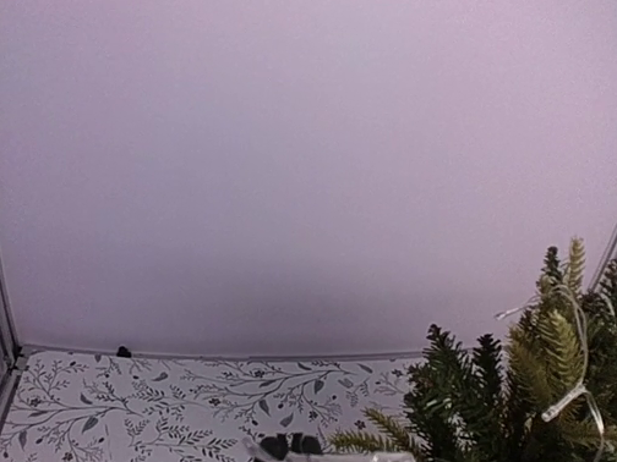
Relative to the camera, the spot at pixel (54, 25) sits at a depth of 39.5 centimetres.
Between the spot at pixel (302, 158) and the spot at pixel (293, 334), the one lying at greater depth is the spot at pixel (293, 334).
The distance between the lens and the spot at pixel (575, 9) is 53.1 centimetres.
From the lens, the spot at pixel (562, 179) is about 67.3 centimetres away.
